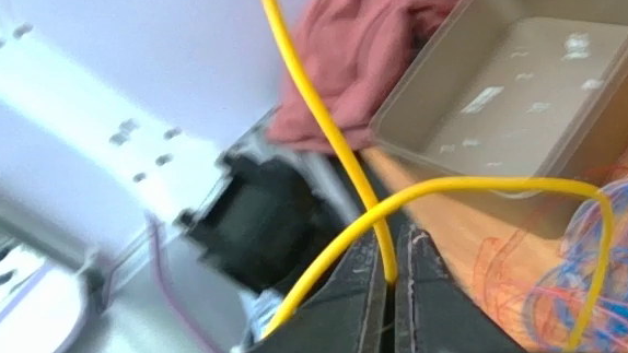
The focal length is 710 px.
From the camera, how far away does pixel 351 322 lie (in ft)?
0.309

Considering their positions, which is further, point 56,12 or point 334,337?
point 56,12

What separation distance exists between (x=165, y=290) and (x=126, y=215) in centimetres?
12.3

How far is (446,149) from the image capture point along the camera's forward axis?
0.582 m

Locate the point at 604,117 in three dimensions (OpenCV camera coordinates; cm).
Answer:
(18.7, -3.8, 43.6)

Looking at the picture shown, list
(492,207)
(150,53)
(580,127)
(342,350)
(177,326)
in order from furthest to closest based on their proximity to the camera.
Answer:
(150,53) > (177,326) > (492,207) > (580,127) > (342,350)

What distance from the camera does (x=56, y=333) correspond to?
81.7cm

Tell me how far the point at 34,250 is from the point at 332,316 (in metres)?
0.777

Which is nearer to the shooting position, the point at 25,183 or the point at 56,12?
the point at 56,12

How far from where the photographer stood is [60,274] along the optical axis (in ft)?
2.957

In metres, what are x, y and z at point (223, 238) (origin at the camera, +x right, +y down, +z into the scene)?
(-0.057, 0.041, 0.474)

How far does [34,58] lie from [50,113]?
1.44 inches

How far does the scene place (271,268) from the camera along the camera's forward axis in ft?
1.614

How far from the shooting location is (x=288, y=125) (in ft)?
2.397

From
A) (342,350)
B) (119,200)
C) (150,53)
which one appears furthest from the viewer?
(119,200)

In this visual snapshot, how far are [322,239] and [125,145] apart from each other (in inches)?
6.30

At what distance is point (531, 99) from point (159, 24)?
0.400 metres

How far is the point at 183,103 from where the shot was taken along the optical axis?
0.797m

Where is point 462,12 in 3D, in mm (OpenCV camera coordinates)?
(127, -140, 589)

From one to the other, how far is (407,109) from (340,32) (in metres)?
0.135

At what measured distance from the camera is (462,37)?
1.956ft

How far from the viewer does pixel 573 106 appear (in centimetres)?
51.5

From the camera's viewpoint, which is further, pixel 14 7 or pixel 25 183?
pixel 25 183
